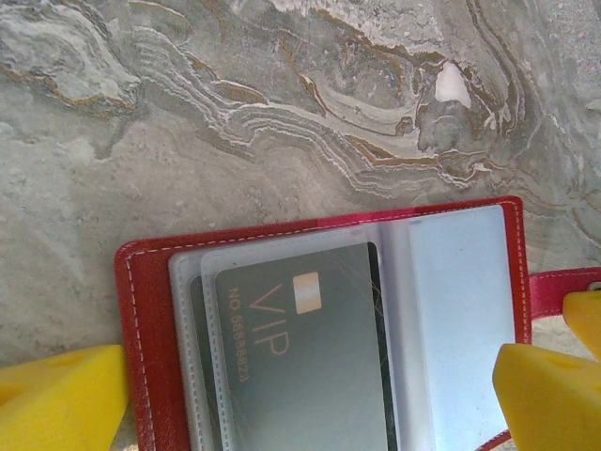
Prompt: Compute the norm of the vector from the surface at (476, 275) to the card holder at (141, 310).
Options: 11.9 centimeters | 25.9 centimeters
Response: 11.9 centimeters

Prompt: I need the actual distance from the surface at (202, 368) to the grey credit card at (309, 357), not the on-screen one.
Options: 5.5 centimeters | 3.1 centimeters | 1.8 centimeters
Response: 3.1 centimeters

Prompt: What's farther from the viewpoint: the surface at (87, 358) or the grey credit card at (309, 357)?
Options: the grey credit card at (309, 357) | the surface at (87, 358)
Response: the grey credit card at (309, 357)

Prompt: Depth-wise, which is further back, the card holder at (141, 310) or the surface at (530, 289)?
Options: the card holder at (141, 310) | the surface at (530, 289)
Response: the surface at (530, 289)

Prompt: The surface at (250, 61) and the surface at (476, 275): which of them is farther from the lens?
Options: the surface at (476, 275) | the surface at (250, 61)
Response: the surface at (476, 275)

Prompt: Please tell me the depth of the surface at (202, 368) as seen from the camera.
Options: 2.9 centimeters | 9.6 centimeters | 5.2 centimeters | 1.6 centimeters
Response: 9.6 centimeters

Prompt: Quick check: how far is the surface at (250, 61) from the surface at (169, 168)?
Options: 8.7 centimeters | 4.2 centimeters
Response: 4.2 centimeters

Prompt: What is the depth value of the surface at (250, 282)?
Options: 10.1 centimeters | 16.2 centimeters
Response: 10.1 centimeters

